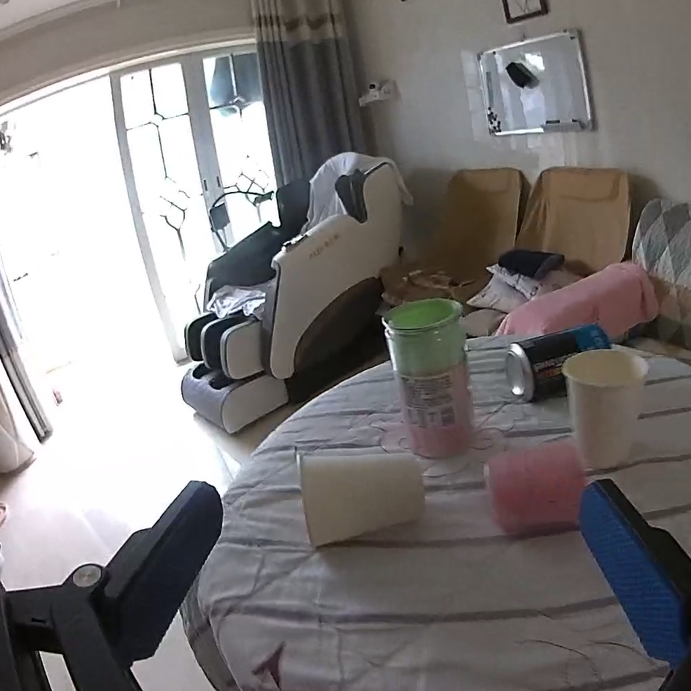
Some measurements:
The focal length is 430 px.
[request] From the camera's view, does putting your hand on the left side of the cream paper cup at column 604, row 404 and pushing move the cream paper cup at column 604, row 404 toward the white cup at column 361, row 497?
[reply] no
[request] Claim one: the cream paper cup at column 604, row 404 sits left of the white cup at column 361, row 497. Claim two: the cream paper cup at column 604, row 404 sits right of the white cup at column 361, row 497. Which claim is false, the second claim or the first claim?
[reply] the first claim
